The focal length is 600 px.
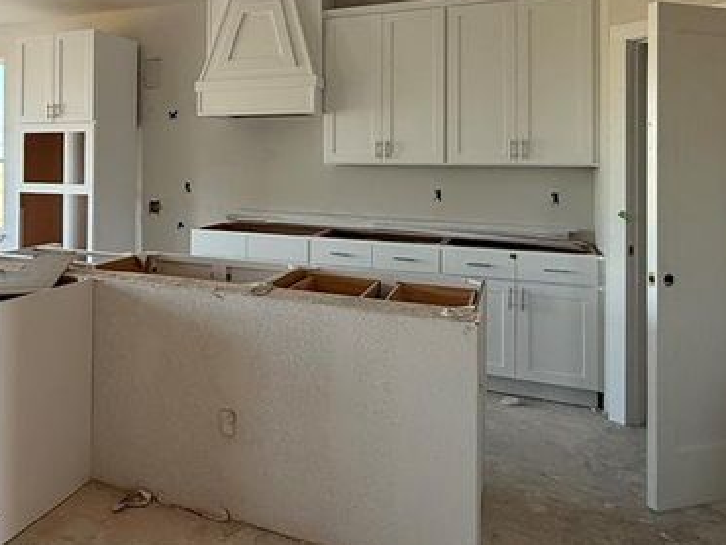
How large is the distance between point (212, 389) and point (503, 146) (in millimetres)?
2535

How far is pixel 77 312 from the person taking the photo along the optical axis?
2.39 meters

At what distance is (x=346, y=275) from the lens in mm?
2720

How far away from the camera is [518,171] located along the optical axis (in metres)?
4.41

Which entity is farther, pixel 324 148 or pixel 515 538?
pixel 324 148

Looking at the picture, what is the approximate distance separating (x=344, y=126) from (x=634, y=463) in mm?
2454

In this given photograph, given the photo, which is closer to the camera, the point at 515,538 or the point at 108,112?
the point at 515,538

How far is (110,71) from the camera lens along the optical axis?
4.44 metres

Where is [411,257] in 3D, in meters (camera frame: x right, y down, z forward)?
(0.25, -0.14, 4.08)

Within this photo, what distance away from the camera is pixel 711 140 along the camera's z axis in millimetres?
2861

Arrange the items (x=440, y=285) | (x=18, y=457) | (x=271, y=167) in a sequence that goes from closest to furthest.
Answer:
(x=18, y=457) < (x=440, y=285) < (x=271, y=167)

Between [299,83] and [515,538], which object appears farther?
[299,83]

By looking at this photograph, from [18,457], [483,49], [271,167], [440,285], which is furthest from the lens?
[271,167]

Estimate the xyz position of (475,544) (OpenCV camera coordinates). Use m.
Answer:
(0.31, 0.84, 2.33)

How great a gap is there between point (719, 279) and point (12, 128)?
5.45 metres

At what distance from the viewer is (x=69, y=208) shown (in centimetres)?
470

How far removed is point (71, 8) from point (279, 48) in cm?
217

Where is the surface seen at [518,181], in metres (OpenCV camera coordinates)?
(0.98, -0.67, 4.42)

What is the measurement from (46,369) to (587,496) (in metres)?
2.30

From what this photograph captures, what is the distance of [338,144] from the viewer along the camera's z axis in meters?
4.33

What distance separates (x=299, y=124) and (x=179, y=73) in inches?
46.4

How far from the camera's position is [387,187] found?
466cm

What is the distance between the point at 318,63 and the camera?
414cm
